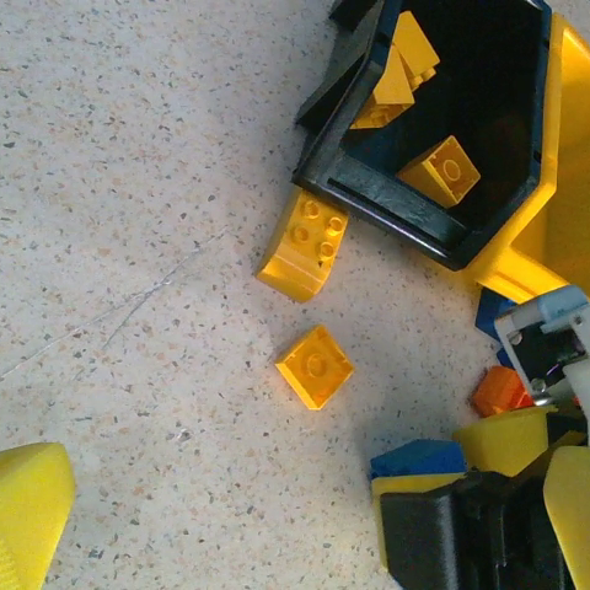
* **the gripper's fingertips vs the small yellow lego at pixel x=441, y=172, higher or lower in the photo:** Lower.
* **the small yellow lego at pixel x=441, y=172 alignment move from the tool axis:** Right: 0.077 m, up: 0.009 m.
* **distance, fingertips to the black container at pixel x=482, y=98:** 0.307 m.
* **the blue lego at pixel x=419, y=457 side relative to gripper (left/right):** Right.
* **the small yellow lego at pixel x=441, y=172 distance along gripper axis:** 0.215 m.
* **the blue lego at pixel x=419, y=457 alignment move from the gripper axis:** Right: 0.058 m, down: 0.116 m.
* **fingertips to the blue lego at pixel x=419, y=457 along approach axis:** 0.117 m.
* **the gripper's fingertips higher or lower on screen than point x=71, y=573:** Higher.
